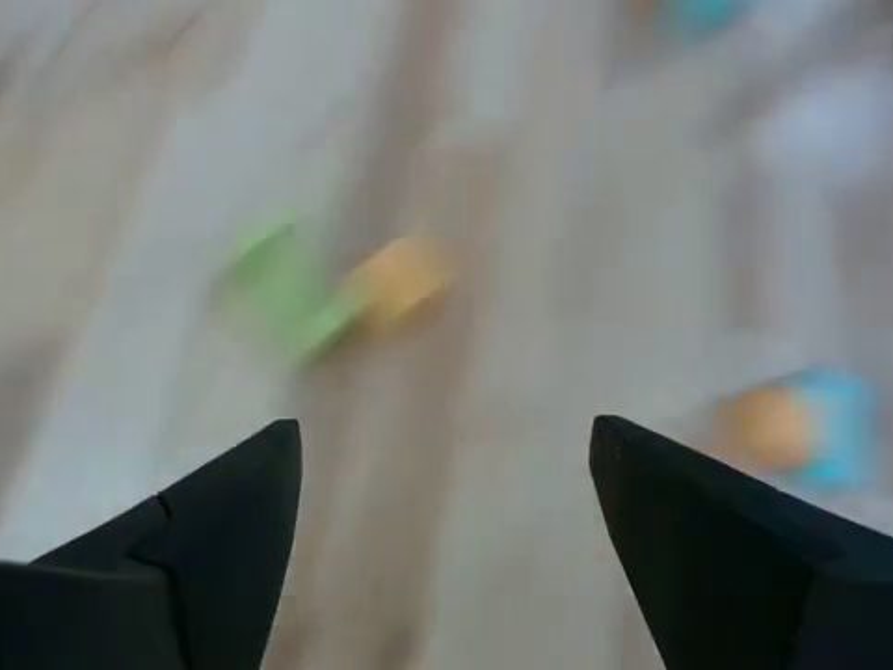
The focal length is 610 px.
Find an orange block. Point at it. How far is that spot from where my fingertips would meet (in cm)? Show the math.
Where the fingertips would meet: at (446, 446), depth ≈ 11.0 cm
Orange block: at (399, 280), depth ≈ 26.6 cm
Ahead = object depth − fingertip depth = 26.6 − 11.0 = 15.6 cm
Right of the fingertips ≈ -0.7 cm
Down from the fingertips ≈ -4.6 cm
Total distance = √(ahead² + right² + down²) = √(15.6² + (-0.7)² + (-4.6)²) = 16.3 cm
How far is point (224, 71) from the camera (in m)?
0.316
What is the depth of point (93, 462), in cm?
24.6
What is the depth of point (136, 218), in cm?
28.1
